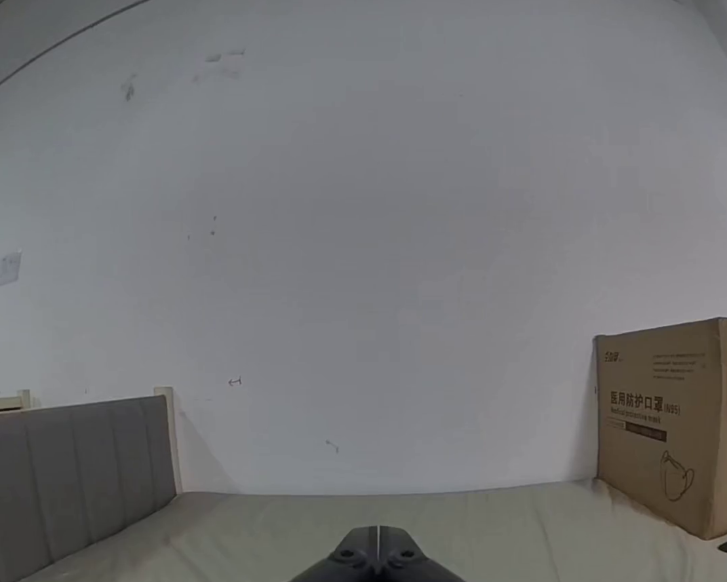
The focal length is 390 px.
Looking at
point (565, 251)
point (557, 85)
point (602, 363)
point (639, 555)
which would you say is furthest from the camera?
point (557, 85)

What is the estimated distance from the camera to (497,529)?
0.765 metres

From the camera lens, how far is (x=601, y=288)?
3.954 ft

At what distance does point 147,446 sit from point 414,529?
855mm

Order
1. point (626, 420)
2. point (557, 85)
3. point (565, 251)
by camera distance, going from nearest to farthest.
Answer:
point (626, 420) → point (565, 251) → point (557, 85)

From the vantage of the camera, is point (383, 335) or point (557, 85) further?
point (557, 85)

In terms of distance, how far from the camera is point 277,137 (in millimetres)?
1431

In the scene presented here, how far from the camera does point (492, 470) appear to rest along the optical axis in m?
1.118

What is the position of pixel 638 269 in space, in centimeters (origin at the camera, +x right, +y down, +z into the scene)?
(101.6, -12.4, 120.5)

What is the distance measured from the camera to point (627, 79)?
1.373 meters

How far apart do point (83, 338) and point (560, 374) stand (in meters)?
1.850

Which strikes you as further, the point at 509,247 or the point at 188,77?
the point at 188,77

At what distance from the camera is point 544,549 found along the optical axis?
2.047 feet

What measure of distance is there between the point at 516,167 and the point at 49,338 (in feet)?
6.728

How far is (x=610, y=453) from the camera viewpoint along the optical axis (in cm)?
100.1

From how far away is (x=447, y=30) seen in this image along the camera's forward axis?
148.4 cm

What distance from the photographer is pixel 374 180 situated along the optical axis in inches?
53.28

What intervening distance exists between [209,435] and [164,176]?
1056mm

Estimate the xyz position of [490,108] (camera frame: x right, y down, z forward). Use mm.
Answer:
(482, -735, 1378)

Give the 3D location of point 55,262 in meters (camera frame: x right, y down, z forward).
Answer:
(-1.409, -0.200, 1.419)

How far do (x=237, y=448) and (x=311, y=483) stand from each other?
28.9 centimetres

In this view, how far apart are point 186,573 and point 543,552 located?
75.5 centimetres

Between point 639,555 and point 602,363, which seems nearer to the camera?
point 639,555
